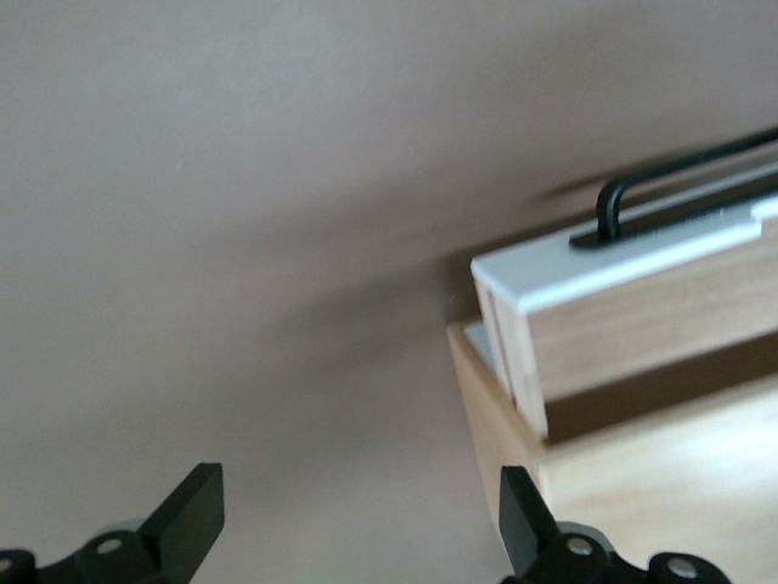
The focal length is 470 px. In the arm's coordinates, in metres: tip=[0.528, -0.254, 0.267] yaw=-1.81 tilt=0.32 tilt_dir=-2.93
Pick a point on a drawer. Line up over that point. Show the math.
Drawer: at (608, 260)
Going straight down, the gripper lands at: (335, 256)
Error right in the picture ~ 0.147 m
Error up in the picture ~ 0.039 m
Picture right, in the arm's axes = (cos(yaw), sin(yaw)) = (cos(-1.81), sin(-1.81)) = (-0.237, -0.972)
Picture up, in the arm's axes = (-sin(yaw), cos(yaw)) = (0.972, -0.237)
Move = error right * picture right + error up * picture up = 0.147 * (-0.237, -0.972) + 0.039 * (0.972, -0.237) = (0.003, -0.152) m
Goal = tip + move = (0.528, -0.254) + (0.003, -0.152) = (0.531, -0.406) m
Distance to move = sqrt(0.003**2 + (-0.152)**2) = 0.152 m
Lined up before the move (within 0.02 m)? 0.152 >= 0.02, so no
